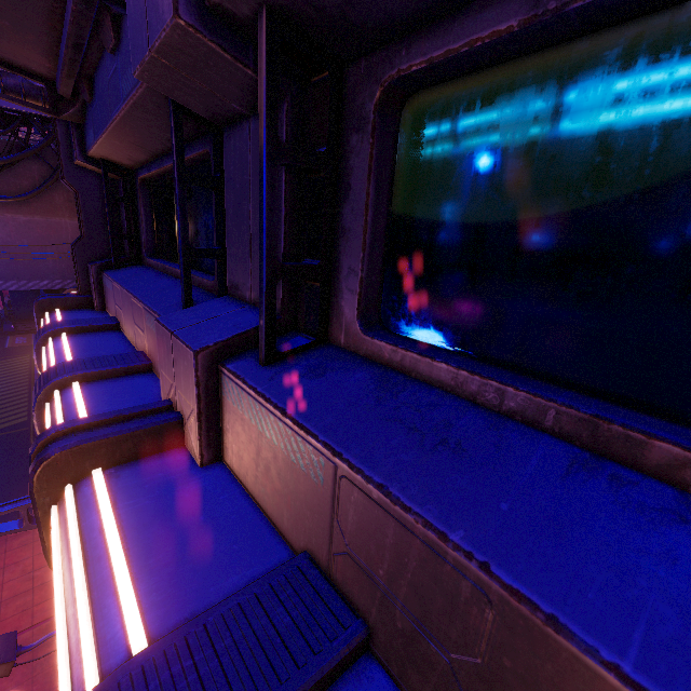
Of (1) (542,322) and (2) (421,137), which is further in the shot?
(2) (421,137)

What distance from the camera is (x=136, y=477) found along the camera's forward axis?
6.54 feet

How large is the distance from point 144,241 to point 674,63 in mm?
6065

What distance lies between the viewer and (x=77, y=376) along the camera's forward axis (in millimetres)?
3100

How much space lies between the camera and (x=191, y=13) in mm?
1508

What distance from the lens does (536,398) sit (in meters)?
1.19

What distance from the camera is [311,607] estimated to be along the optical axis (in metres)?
1.26

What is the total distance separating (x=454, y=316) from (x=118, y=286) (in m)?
4.53

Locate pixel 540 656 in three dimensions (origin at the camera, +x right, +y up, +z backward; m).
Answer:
(0.42, -0.67, -0.74)

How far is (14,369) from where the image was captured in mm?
26078

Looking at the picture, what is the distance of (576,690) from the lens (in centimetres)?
69

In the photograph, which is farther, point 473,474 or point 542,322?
point 542,322

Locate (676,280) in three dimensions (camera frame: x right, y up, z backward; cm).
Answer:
(97, 19, -102)

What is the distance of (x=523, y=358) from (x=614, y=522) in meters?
0.64

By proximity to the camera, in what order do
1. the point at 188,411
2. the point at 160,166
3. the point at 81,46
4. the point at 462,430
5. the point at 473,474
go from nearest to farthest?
the point at 473,474, the point at 462,430, the point at 188,411, the point at 81,46, the point at 160,166

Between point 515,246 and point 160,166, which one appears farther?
point 160,166

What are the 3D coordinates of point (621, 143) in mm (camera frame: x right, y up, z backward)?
(853, 626, -1068)

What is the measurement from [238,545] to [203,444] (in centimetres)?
69

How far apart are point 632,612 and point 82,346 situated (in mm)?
4994

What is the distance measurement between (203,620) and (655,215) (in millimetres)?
1956

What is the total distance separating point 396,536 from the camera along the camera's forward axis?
104cm

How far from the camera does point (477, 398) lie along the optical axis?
1.36 m

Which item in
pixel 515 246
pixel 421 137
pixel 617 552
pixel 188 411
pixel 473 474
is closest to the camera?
pixel 617 552
